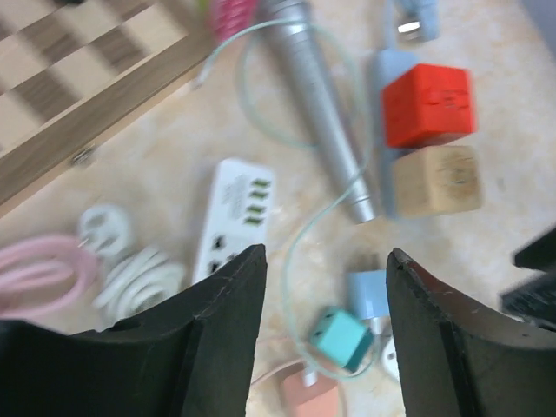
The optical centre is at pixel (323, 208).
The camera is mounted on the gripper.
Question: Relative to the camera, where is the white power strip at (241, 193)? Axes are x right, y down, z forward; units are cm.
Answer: (-6.5, -1.2, 30.3)

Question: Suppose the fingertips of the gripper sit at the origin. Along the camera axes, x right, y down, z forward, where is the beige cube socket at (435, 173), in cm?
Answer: (9.3, -4.8, 16.0)

